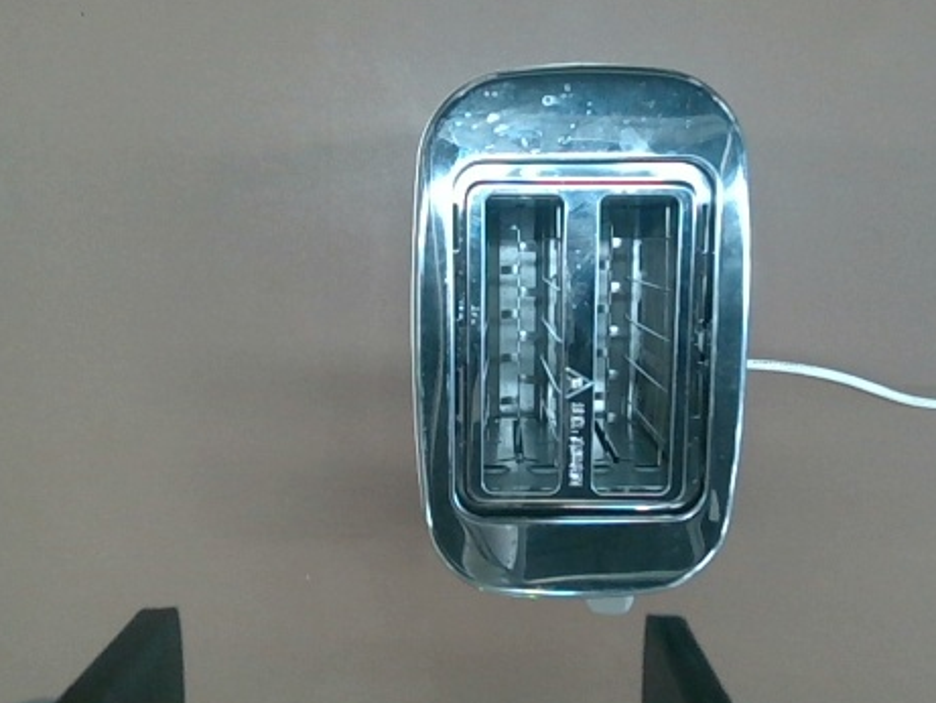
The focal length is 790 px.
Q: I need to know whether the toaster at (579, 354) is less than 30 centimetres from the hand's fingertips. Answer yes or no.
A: Yes
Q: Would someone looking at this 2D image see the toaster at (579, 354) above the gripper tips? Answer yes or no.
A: Yes
